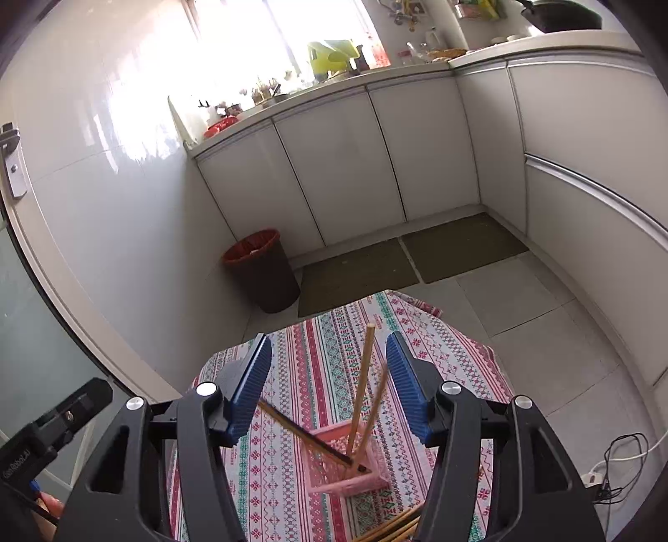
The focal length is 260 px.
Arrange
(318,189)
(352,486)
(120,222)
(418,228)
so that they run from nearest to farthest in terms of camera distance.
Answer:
(352,486), (120,222), (318,189), (418,228)

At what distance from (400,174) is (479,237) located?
44.4cm

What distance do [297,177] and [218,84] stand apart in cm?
102.0

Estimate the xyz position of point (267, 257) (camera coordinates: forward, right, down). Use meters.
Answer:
(0.957, -0.236, -0.070)

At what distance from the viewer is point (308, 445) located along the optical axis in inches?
9.52

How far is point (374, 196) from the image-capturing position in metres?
1.075

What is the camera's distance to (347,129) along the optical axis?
905 mm

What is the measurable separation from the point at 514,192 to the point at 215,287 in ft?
3.921

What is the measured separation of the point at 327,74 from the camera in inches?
46.80

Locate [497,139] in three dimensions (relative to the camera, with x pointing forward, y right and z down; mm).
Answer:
(699, 618, -502)

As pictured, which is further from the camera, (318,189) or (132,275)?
(318,189)

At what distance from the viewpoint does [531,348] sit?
522mm

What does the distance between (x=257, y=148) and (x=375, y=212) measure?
0.582 meters

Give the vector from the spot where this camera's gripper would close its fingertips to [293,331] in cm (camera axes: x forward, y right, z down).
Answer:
(40.5, -7.7, 8.0)

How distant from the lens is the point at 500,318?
2.119ft

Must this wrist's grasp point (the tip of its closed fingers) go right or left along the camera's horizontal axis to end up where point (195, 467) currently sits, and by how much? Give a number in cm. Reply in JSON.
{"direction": "left", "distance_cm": 3.4}

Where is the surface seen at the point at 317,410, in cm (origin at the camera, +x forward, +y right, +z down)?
(37.7, -1.9, 21.8)

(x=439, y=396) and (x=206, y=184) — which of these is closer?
(x=439, y=396)

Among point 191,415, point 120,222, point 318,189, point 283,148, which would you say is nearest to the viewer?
point 191,415

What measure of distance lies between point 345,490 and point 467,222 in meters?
1.203

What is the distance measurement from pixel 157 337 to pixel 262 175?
2.501 ft

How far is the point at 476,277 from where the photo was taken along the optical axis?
2.703 ft

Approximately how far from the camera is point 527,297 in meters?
0.653

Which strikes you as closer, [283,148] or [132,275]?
[132,275]

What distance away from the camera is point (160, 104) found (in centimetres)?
72.4

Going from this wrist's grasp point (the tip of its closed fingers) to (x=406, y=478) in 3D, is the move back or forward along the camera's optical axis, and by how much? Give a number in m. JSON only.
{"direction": "forward", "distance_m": 0.112}

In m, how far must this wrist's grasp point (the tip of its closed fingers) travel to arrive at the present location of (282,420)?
0.170
